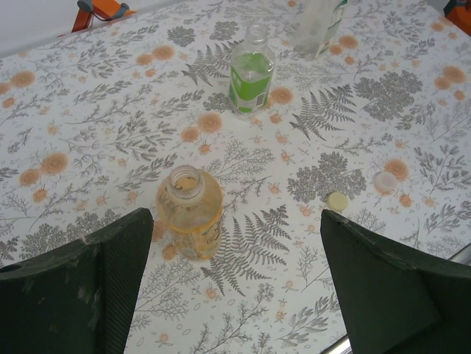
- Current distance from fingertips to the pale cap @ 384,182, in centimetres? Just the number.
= 38.8
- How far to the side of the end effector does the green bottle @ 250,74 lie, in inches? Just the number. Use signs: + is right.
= +0.8
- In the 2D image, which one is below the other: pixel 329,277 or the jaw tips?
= pixel 329,277
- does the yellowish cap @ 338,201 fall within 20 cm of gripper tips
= no
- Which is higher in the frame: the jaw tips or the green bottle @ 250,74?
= the green bottle @ 250,74
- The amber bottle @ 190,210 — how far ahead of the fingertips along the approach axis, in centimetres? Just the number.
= 5.4
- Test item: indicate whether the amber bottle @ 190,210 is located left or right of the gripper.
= left
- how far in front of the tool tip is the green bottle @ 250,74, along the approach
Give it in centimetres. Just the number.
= 30.1
